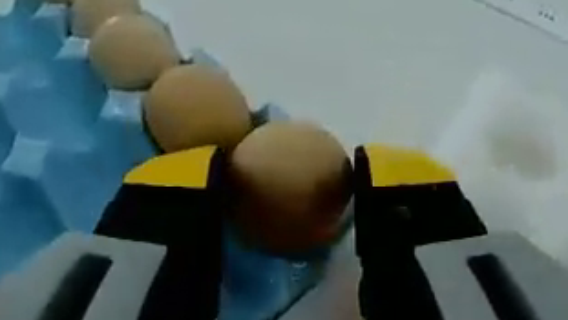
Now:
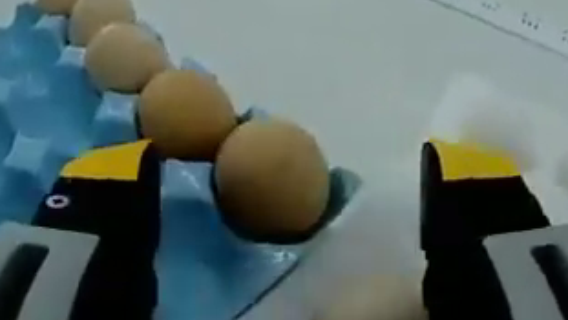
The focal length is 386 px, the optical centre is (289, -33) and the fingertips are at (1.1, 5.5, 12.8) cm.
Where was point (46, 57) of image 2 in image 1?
[47, 49]
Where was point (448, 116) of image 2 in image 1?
[470, 116]
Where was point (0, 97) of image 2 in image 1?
out of view
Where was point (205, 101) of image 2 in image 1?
[217, 98]
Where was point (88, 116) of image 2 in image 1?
[92, 114]
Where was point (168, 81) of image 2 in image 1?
[179, 77]
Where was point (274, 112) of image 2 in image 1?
[294, 111]
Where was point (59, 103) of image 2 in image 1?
[61, 99]
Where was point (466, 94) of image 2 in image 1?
[486, 91]
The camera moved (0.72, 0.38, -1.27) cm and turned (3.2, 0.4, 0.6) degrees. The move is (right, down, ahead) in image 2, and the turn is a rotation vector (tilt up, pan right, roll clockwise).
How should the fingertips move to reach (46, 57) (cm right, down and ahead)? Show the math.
Same point in image 1: (47, 49)
Lens distortion: too large to triangulate
Depth ≈ 19.0 cm
Right of the camera ≈ -14.2 cm
Down from the camera ≈ 5.3 cm
Offset = (right, down, depth) - fingertips = (-14.2, 5.3, 19.0) - (1.1, 5.5, 12.8) = (-15.3, -0.2, 6.2) cm
Is that point where the fingertips would close? no
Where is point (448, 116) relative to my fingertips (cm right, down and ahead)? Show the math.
Same point in image 1: (470, 116)
Lens distortion: too large to triangulate
Depth ≈ 16.5 cm
Right of the camera ≈ 7.7 cm
Down from the camera ≈ 7.1 cm
Offset = (right, down, depth) - fingertips = (7.7, 7.1, 16.5) - (1.1, 5.5, 12.8) = (6.6, 1.6, 3.7) cm
Is that point where the fingertips would close? no
